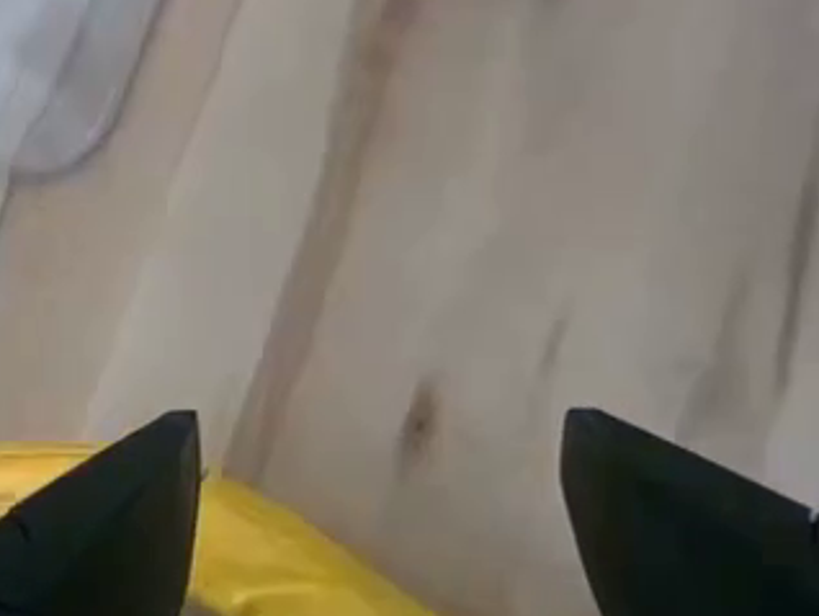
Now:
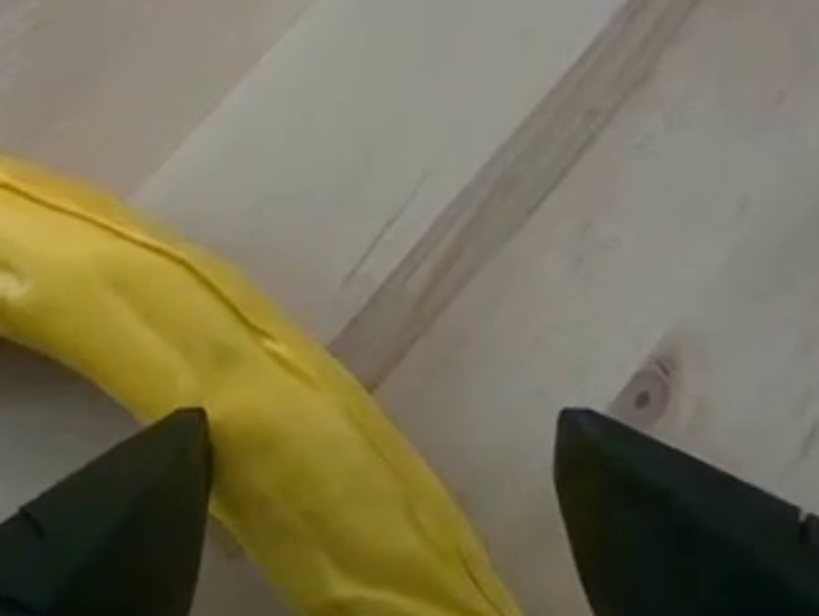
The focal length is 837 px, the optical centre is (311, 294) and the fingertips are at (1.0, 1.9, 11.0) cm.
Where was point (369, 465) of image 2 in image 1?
[241, 525]
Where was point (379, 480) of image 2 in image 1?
[248, 531]
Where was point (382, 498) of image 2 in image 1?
[251, 539]
